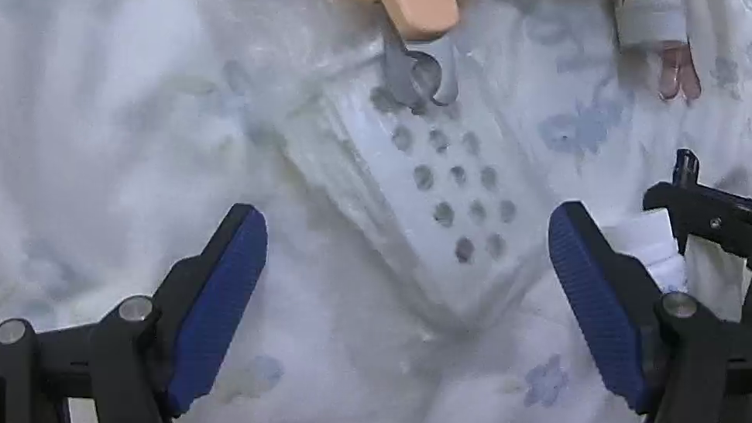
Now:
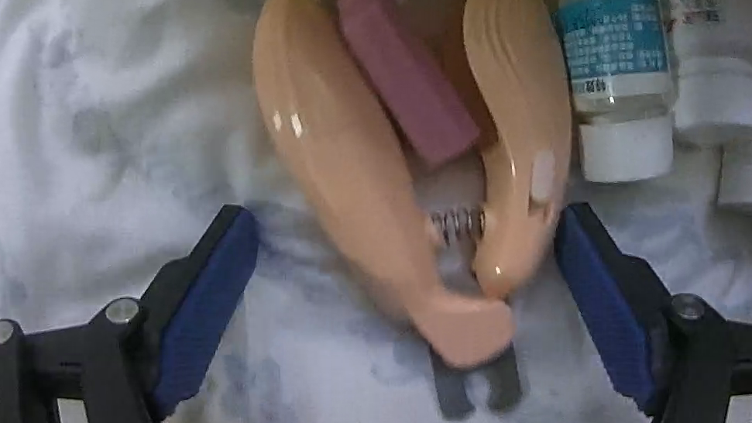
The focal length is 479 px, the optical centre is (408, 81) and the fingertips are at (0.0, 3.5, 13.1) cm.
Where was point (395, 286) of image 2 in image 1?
out of view
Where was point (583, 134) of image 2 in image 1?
out of view
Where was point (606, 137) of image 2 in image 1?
out of view
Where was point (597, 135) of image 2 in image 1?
out of view
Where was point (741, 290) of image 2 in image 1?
[612, 91]
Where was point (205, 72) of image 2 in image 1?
out of view
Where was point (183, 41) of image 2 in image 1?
out of view
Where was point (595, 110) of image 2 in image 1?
out of view
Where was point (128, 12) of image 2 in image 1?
out of view
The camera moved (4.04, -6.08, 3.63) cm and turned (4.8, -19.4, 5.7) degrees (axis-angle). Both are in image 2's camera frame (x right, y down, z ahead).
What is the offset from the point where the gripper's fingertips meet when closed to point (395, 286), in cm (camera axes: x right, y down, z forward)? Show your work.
In image 1: out of view, so can't triangulate
Depth by eye: about 9.2 cm
Right of the camera: about -0.3 cm
Down from the camera: about 4.2 cm
From the fingertips = (right, down, depth) - fingertips = (-0.3, 4.2, 9.2) - (0.0, 3.5, 13.1) = (-0.3, 0.7, -3.9) cm
Is that point where the fingertips would close? maybe
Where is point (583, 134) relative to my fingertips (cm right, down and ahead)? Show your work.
In image 1: out of view, so can't triangulate
Depth by eye: about 11.5 cm
Right of the camera: about 4.4 cm
Down from the camera: about 1.3 cm
From the fingertips = (right, down, depth) - fingertips = (4.4, 1.3, 11.5) - (0.0, 3.5, 13.1) = (4.4, -2.2, -1.6) cm
Is that point where the fingertips would close? no
